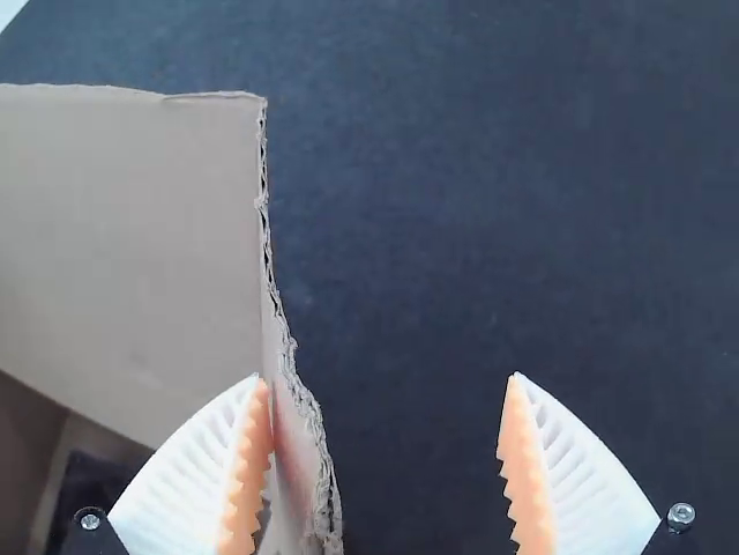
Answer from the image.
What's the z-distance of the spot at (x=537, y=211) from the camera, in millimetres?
328

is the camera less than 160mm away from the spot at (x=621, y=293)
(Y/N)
N

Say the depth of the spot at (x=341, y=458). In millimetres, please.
287

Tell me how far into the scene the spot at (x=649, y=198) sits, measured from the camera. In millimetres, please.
323

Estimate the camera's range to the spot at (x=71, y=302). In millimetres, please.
195

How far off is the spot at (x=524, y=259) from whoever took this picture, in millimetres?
317

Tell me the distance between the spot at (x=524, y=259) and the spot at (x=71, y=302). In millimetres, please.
218

